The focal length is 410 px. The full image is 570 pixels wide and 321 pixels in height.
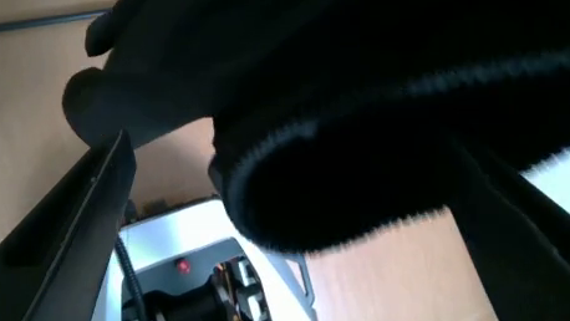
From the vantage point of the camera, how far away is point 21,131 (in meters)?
0.993

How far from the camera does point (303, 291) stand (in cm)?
104.2

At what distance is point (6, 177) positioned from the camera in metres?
0.975

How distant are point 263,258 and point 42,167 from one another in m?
0.614

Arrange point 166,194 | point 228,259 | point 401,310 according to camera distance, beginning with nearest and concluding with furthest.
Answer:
point 228,259 → point 166,194 → point 401,310

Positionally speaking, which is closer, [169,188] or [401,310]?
[169,188]

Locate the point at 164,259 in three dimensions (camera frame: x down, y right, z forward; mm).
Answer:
(224, -273, 906)

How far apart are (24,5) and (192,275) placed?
814mm

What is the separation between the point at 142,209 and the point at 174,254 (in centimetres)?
25.9

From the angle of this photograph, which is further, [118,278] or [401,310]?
[401,310]

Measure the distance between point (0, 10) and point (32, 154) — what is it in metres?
0.375

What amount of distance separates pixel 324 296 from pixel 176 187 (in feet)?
2.033

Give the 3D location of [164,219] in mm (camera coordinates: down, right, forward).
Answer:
(133, -273, 906)

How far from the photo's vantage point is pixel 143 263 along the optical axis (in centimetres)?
88.3

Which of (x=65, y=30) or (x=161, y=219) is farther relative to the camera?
(x=65, y=30)

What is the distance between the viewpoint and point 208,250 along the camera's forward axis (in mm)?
954

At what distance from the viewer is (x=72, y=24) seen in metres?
1.054

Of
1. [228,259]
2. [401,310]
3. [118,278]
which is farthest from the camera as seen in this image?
[401,310]

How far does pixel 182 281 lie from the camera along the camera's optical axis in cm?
92.6

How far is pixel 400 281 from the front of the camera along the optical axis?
4.982 ft

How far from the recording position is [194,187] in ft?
3.902

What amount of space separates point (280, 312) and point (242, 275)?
132 mm

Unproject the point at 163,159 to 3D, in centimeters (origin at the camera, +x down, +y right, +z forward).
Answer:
(-0.2, -35.1, 115.2)
